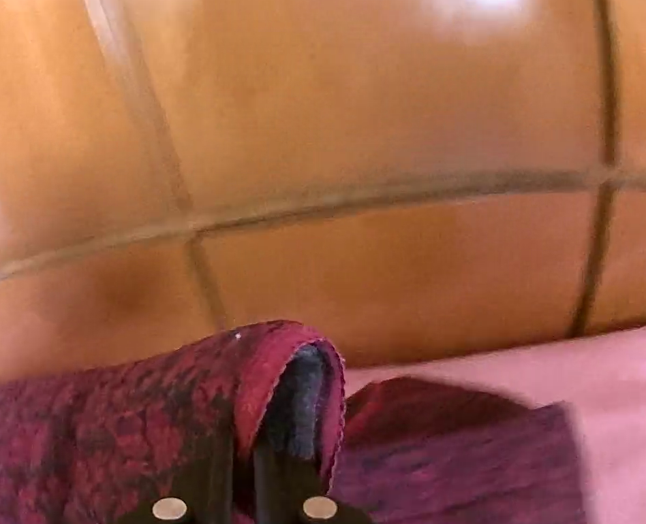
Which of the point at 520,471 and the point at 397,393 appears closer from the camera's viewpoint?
the point at 520,471

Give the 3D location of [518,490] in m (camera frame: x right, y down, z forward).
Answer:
(0.118, 0.121, 0.195)

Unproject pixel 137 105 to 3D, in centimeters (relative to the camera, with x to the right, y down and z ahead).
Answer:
(-13.8, -12.9, 29.3)

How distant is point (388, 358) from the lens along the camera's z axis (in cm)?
41.2

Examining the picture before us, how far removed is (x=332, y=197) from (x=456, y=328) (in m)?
0.176

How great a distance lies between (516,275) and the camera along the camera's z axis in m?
0.365

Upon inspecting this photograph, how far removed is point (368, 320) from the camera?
391 mm

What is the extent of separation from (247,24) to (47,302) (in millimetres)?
343

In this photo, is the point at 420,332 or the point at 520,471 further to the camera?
the point at 420,332

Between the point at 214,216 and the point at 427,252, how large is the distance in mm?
183

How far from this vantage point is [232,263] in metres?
0.364

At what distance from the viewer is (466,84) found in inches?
11.30

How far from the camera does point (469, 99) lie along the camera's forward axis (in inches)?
11.52

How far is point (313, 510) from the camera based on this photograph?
0.070 metres

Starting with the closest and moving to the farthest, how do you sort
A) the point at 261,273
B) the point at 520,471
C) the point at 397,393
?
the point at 520,471, the point at 397,393, the point at 261,273

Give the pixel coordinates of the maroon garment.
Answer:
(99, 448)

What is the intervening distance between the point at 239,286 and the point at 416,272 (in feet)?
0.519

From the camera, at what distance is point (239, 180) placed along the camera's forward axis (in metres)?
0.328
